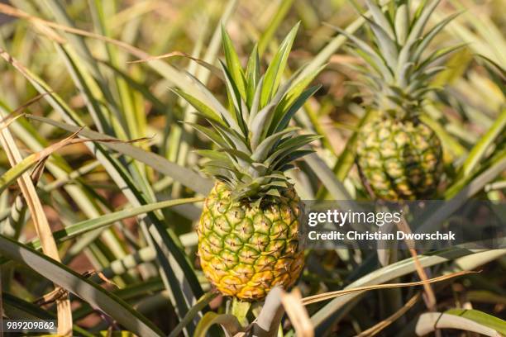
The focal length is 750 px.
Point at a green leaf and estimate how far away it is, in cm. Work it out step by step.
Position in the image: (142, 158)
Edge pixels: (26, 115), (212, 186)
Span in the image = sqrt((212 - 26)^2 + (186 - 115)^2) = 199 px
True span ≈ 25.0 cm
Distance from the camera = focal length * true span / span in the image = 750 * 25.0 / 199 = 94.2 cm
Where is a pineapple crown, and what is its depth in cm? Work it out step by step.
Position in the image: (253, 122)
Edge pixels: (246, 196), (256, 46)
Span in the image = sqrt((256 - 246)^2 + (196 - 46)^2) = 150 px
True span ≈ 16.6 cm
Distance from the camera = focal length * true span / span in the image = 750 * 16.6 / 150 = 83.0 cm
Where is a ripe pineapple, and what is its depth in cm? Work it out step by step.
Position in the image: (251, 176)
Edge pixels: (246, 300), (256, 49)
Span in the image = sqrt((256 - 246)^2 + (300 - 49)^2) = 251 px
True span ≈ 27.7 cm
Distance from the camera = focal length * true span / span in the image = 750 * 27.7 / 251 = 82.8 cm
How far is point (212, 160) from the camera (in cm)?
82.2
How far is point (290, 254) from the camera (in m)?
0.84
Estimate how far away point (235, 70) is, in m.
0.84
